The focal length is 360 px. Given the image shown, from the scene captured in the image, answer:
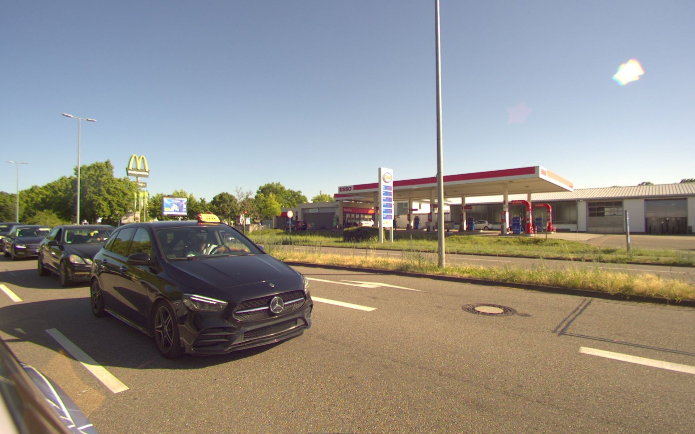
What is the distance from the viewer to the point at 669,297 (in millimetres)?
6236

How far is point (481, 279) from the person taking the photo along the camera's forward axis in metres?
8.62

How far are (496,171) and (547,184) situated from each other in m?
7.86

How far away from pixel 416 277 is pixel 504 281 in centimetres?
217

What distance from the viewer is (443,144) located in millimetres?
9897

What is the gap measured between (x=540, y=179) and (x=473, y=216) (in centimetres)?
1417

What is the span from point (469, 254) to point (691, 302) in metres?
15.4

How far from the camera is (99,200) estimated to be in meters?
79.9

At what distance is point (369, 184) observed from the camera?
4267 cm

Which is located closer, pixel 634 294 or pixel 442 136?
pixel 634 294

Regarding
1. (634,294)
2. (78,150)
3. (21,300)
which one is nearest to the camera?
(634,294)

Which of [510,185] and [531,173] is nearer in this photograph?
[531,173]

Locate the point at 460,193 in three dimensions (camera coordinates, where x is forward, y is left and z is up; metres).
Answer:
(46.01, -15.12, 2.73)

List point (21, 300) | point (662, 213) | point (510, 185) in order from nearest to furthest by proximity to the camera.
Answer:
point (21, 300) → point (510, 185) → point (662, 213)

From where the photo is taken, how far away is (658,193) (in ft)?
144

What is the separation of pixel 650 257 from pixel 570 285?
13.5 m

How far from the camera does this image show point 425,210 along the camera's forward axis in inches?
2928

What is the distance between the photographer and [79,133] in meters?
30.1

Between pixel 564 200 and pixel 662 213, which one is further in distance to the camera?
pixel 564 200

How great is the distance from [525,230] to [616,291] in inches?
1528

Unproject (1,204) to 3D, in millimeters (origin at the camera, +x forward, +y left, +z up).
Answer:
(52575, 49616, 1543)

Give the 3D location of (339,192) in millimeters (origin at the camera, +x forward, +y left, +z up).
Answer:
(45849, 367, 2820)

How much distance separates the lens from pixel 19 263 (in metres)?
14.9
